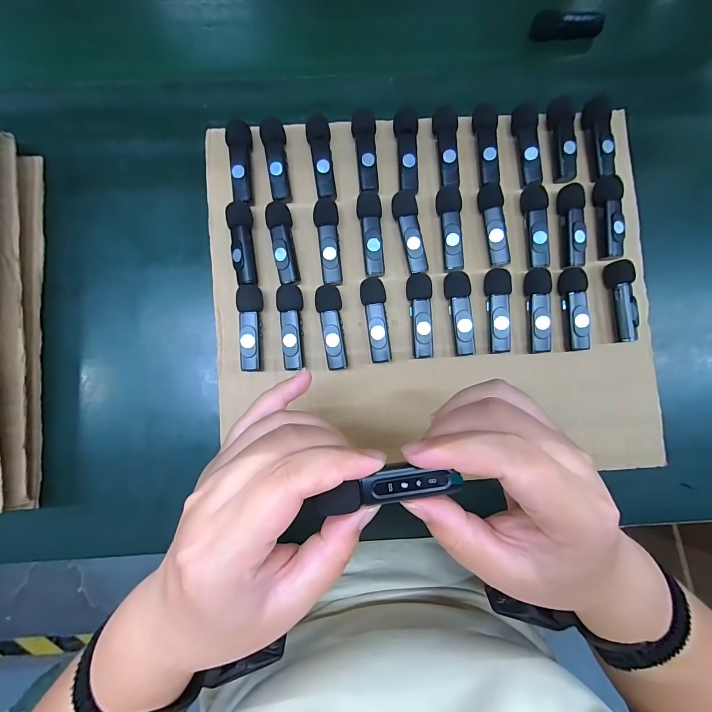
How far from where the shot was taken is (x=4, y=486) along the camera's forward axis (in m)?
0.262

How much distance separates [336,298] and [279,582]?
7.36 inches

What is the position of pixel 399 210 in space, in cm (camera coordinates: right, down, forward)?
(3.4, -11.5, 28.0)

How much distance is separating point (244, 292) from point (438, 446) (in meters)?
0.191

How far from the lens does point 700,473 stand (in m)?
0.306

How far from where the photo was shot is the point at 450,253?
27.5 cm

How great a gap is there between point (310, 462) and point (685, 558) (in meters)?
0.673

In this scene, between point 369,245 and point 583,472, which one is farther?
point 369,245

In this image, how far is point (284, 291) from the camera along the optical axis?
0.894ft

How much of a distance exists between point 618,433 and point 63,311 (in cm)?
47.3

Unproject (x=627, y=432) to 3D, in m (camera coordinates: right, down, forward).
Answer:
(0.217, 0.061, 0.284)

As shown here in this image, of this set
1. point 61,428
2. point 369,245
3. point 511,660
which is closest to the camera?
point 511,660

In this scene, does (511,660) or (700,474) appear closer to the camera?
(511,660)

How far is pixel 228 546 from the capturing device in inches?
4.95

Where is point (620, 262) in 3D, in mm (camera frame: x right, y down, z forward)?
(207, -73, 278)

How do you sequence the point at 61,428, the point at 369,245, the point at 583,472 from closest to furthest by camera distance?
1. the point at 583,472
2. the point at 369,245
3. the point at 61,428

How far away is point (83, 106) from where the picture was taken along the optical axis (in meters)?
0.312

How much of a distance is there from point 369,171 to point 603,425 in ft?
0.901

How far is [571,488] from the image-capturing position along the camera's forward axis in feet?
0.454

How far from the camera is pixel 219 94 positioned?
312mm

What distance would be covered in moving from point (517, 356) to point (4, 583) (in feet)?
4.693

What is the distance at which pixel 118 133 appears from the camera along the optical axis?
1.014 feet

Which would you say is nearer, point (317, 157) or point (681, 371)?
point (317, 157)
